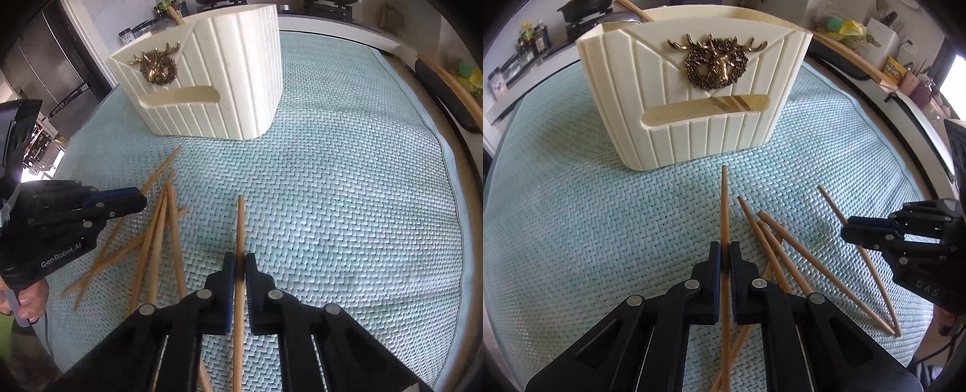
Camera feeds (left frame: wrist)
Measured from the camera, the farther of the spot at (88, 124) and the spot at (122, 296) is the spot at (88, 124).
Measured from the camera, the farther of the spot at (217, 319) and the spot at (238, 236) is the spot at (238, 236).
Measured from the camera, the farther of the separate chopstick @ (241, 223) and the spot at (282, 169) is the spot at (282, 169).
A straight line from the separate chopstick @ (241, 223) to the spot at (282, 169) would be 0.06 meters long.
